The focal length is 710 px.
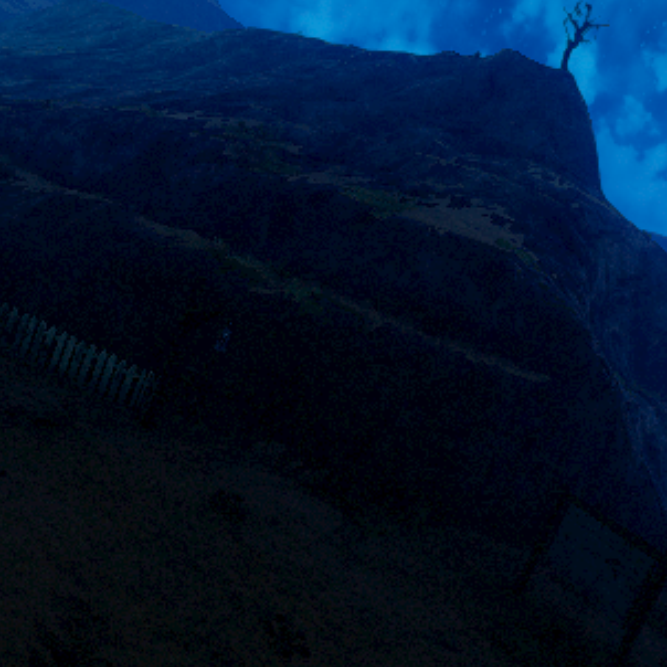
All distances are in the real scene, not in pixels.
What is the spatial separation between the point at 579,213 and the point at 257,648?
2856 cm

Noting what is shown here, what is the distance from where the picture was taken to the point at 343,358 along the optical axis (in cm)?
1619

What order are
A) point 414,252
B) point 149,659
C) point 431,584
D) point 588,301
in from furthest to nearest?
point 588,301 > point 414,252 > point 431,584 > point 149,659

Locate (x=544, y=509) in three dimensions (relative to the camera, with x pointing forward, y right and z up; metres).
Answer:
(17.25, 5.06, -4.27)

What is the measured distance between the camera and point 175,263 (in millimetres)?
17572

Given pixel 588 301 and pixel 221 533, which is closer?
pixel 221 533

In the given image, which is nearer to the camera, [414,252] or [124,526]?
[124,526]

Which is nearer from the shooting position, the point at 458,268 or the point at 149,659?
the point at 149,659

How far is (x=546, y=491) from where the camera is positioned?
1744cm

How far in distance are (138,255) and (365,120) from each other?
80.4ft

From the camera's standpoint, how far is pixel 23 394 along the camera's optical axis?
11714mm

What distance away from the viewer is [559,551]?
12459mm

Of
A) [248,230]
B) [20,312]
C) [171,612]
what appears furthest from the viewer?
[248,230]

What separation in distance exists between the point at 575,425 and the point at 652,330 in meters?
19.5

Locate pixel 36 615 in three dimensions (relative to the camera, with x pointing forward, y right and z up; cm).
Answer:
(630, -278, -264)

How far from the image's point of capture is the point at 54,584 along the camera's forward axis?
6882 millimetres

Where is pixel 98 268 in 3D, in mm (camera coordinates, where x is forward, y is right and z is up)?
(17629, -5973, 1634)

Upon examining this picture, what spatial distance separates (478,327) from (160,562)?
13.1m

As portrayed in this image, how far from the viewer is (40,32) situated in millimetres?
64861

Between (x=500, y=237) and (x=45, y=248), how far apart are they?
569 inches

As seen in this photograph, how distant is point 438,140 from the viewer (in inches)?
1416

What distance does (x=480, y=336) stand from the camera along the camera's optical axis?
19.5m

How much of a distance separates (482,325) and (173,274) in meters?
8.49
